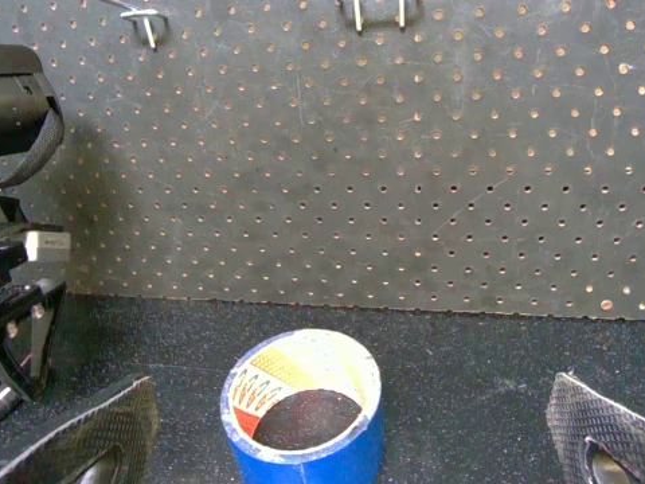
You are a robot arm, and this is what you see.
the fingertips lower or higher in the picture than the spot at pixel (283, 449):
higher
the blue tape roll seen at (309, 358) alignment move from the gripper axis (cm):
left: 3 / down: 12
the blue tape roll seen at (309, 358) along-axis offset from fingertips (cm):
13
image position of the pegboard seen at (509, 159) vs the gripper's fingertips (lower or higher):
higher
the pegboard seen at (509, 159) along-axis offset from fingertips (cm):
23
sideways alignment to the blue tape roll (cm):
left: 3
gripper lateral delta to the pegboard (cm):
right: 11
